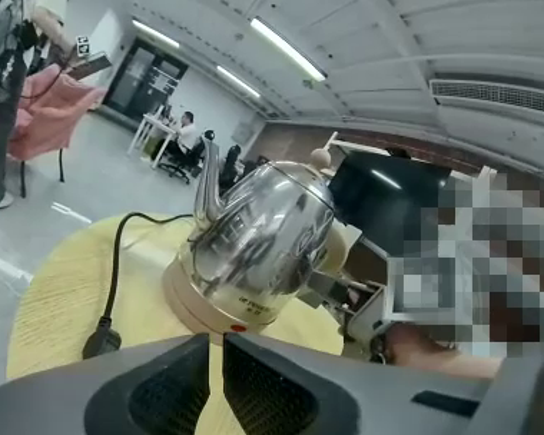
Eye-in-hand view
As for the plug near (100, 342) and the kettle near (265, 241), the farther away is the kettle.
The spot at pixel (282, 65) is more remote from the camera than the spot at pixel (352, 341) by 350.9 cm.
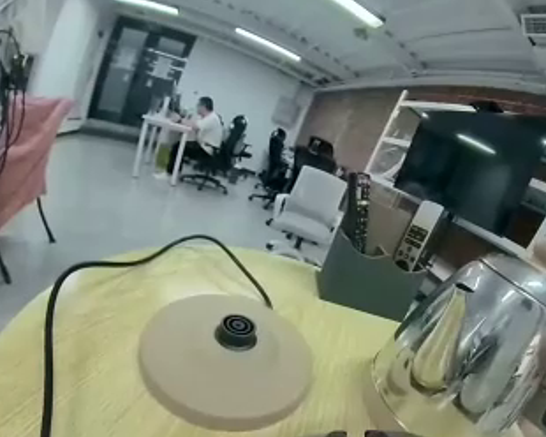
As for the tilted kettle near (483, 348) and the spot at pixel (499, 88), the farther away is the spot at pixel (499, 88).
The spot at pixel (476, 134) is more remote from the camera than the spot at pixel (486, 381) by 130.7 cm.
